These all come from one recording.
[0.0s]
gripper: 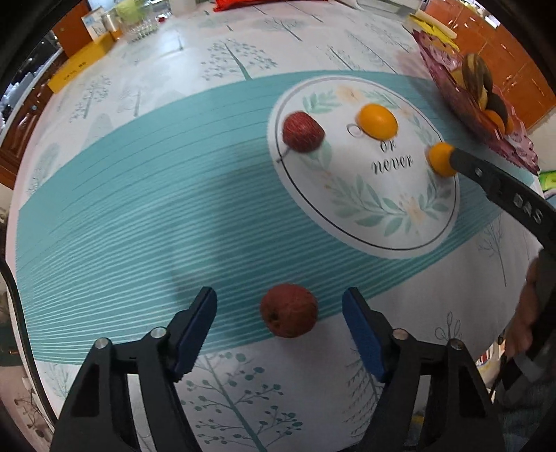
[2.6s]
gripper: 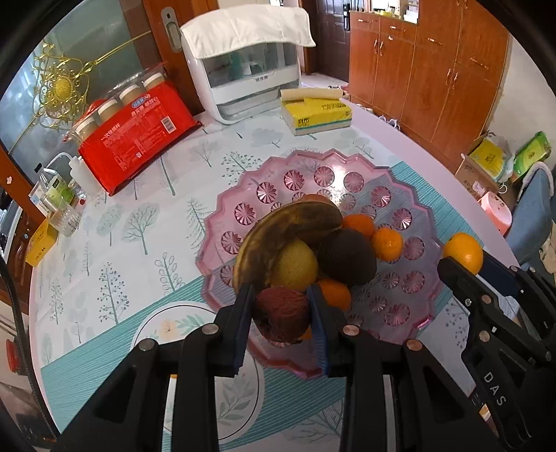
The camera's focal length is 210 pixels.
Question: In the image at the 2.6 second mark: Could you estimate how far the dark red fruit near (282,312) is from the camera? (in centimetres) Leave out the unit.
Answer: 9.7

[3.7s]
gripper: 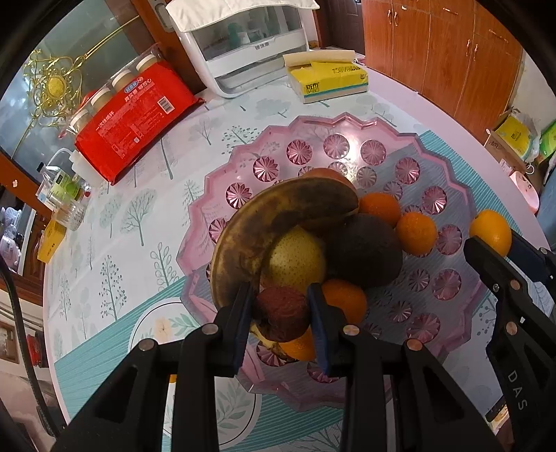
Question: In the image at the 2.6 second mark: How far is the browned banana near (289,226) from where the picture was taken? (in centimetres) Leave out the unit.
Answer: 18.4

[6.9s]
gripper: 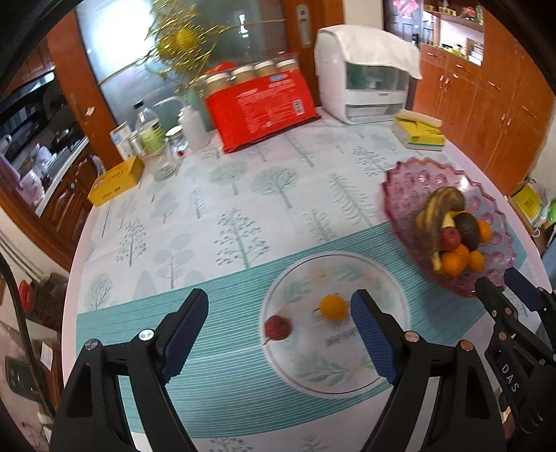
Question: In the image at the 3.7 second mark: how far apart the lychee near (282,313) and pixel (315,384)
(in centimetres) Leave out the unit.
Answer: 7.5

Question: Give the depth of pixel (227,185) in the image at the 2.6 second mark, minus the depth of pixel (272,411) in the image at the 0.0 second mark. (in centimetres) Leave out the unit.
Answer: 24.7

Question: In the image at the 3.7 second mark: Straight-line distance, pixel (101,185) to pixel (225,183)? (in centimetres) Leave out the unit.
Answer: 47.8

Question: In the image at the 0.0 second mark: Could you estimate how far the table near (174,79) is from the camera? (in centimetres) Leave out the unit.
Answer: 18.0

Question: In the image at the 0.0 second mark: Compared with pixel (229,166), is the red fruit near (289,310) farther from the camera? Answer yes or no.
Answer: No

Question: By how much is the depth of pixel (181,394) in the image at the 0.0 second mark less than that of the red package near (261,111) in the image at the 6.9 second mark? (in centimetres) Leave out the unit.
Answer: 34.1

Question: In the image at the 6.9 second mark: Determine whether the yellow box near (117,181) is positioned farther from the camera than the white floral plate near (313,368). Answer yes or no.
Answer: Yes

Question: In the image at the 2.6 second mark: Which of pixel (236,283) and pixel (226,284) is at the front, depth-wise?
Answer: pixel (236,283)

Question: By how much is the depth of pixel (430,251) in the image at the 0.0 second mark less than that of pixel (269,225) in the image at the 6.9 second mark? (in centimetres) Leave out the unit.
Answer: 21.0

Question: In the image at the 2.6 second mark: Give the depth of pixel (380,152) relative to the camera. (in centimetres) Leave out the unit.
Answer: 36.8

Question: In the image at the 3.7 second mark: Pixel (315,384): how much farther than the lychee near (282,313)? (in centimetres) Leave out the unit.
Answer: 2.4

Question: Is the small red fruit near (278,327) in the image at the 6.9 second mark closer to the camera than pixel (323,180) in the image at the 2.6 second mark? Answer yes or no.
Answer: Yes

